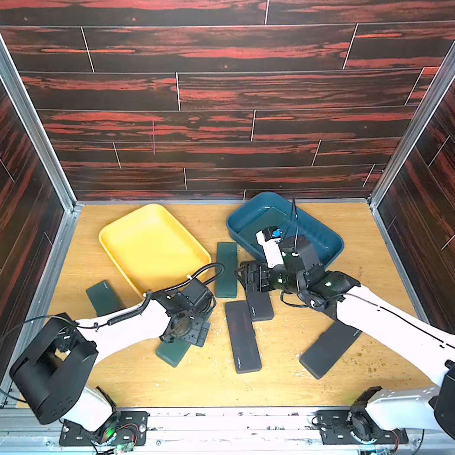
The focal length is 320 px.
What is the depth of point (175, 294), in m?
0.706
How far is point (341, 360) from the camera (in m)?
0.848
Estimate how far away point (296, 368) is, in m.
0.846
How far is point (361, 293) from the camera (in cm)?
56.0
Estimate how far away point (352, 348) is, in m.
0.858
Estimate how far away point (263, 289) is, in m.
0.719
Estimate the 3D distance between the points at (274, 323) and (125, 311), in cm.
51.5
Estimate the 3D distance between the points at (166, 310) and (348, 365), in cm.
55.4
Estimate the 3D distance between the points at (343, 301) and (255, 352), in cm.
37.5
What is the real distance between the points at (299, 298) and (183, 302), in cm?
24.5
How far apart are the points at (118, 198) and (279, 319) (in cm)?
76.2
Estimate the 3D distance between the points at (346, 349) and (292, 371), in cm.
15.8
